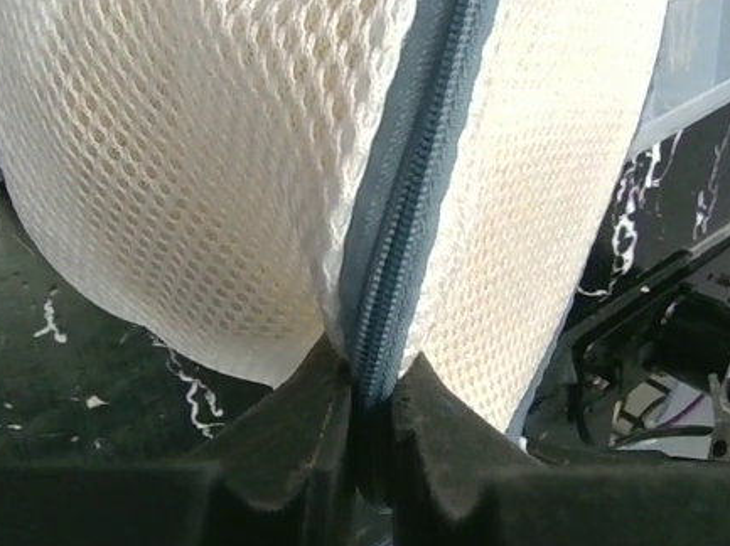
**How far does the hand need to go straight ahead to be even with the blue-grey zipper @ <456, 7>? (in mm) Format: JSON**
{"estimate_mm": 10}

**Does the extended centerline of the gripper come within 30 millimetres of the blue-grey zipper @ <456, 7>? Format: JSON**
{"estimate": false}

